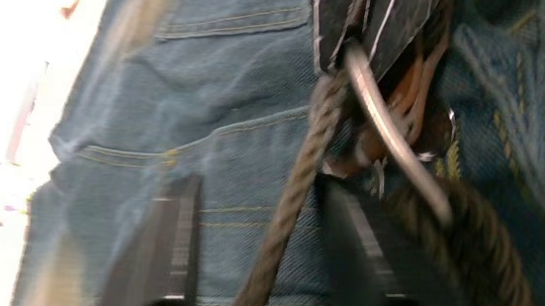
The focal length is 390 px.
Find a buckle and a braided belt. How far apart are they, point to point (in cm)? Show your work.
Buckle: at (388, 136), depth ≈ 8.0 cm
Braided belt: at (268, 251), depth ≈ 7.9 cm
Gap in the image plane ≈ 3.4 cm
Depth gap = 8.0 − 7.9 = 0.1 cm
Distance = √(gap in the image plane² + depth gap²) = √(3.4² + 0.1²) = 3.4 cm
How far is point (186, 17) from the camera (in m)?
0.257
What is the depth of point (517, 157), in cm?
8.4
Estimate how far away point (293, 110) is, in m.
0.144
